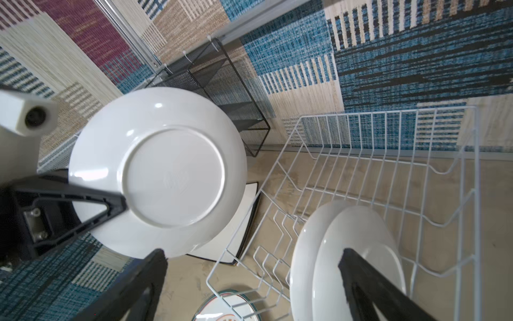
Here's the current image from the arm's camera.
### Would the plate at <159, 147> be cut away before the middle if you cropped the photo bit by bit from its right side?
No

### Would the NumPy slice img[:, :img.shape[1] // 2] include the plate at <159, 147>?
Yes

